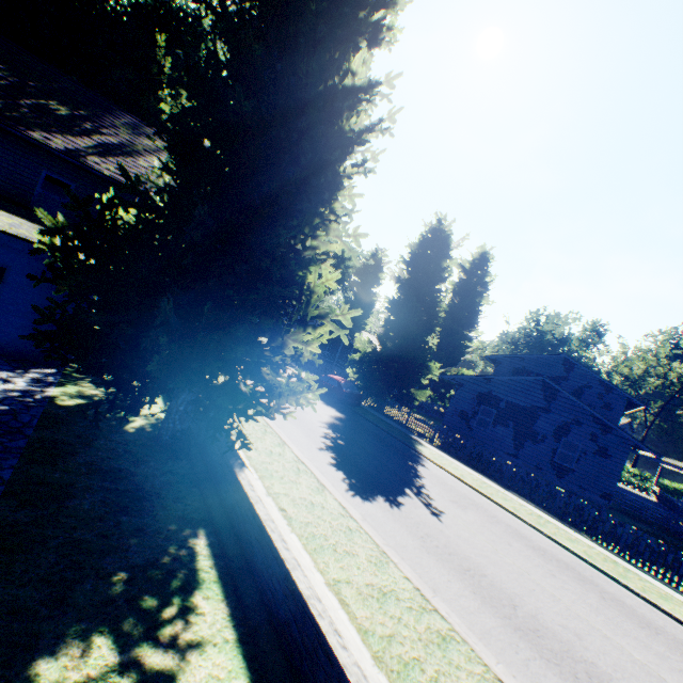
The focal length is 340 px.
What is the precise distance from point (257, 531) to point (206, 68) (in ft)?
30.8

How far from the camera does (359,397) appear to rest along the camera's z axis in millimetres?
22953

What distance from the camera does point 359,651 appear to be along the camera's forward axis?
12.2 feet

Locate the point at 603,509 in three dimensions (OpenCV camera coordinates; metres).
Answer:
(14.85, 9.53, 19.36)

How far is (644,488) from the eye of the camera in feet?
119

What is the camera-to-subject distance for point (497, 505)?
558 inches

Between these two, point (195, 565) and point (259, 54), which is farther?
point (259, 54)

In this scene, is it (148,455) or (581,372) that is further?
(581,372)

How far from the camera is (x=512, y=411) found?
74.9 feet

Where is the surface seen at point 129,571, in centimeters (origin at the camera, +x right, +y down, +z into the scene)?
(-285, 310, 460)

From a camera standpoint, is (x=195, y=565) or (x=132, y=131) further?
(x=132, y=131)

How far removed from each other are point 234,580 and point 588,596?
9.64 meters

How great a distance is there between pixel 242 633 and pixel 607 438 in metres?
23.0

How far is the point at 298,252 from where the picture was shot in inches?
358

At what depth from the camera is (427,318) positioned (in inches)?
985

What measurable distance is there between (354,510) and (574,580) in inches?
269

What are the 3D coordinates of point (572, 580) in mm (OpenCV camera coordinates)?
(6554, 6766, 9688)

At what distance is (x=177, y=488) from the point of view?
686 cm

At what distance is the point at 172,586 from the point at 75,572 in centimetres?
118

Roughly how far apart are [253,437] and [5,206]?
1175 cm

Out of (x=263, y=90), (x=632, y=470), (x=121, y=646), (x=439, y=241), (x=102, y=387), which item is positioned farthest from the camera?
(x=632, y=470)

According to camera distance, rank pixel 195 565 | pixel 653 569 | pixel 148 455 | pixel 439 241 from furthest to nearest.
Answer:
pixel 439 241 > pixel 653 569 > pixel 148 455 > pixel 195 565

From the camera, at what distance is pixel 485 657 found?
5.35 m
